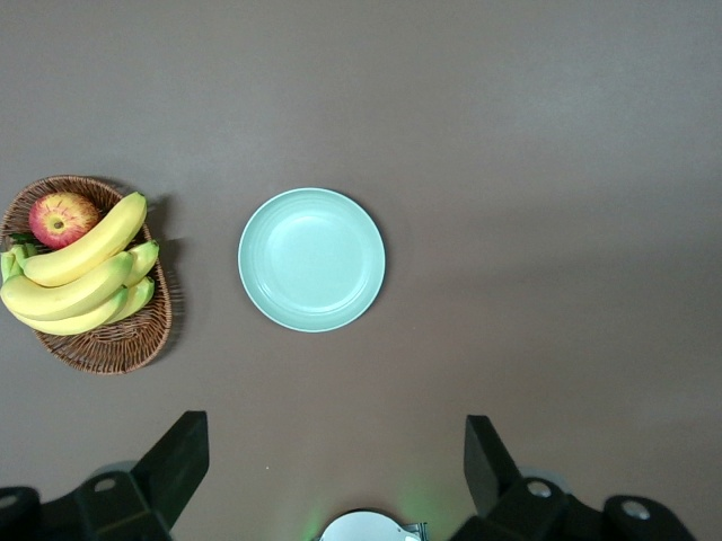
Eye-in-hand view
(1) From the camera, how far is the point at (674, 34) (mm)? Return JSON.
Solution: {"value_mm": 552}
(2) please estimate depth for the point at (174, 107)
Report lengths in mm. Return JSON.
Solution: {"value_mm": 569}
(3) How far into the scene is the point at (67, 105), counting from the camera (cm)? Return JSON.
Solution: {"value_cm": 56.7}
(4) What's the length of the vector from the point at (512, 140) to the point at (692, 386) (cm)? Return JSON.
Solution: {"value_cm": 46.6}
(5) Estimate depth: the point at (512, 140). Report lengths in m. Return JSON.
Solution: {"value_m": 0.580}
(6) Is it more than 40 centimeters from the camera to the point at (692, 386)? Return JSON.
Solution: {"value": true}
